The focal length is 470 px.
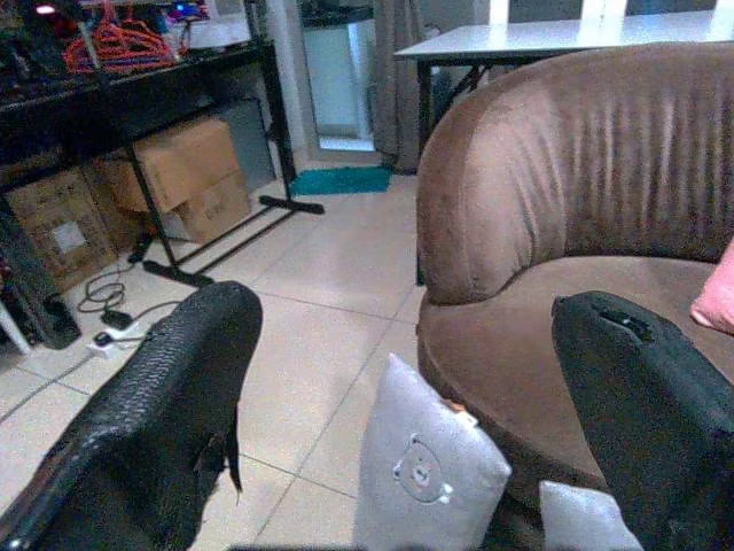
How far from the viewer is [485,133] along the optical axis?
799 mm

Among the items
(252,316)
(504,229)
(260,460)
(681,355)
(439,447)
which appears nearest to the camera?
(681,355)

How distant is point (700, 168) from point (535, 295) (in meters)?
0.380

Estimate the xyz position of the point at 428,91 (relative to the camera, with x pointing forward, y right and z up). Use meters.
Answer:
(1.203, 0.145, 0.477)

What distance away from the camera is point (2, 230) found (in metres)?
1.272

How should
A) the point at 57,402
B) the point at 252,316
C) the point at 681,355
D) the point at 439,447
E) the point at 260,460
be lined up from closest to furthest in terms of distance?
the point at 681,355
the point at 252,316
the point at 439,447
the point at 260,460
the point at 57,402

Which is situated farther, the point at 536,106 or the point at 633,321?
the point at 536,106

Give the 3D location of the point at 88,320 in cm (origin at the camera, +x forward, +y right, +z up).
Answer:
(153.6, -93.3, -14.6)

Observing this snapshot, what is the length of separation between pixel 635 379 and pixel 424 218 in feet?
2.329

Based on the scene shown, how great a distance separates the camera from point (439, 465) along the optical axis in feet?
2.042

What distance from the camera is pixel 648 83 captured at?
0.851 metres

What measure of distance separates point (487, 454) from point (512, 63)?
2.892 ft

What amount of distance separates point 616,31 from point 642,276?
743 millimetres

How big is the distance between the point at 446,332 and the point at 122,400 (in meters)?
0.748

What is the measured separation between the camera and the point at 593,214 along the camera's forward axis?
89.4 cm

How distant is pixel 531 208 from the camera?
85.8 cm

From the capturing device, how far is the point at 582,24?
139.0cm

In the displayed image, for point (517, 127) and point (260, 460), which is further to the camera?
point (260, 460)

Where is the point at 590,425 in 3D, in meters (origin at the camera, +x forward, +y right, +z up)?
(0.090, 0.042, -0.029)

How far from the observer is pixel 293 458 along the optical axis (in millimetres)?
1035

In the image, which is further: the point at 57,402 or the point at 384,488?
the point at 57,402

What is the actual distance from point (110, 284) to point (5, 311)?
14.63 inches

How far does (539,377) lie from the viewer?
65.6cm
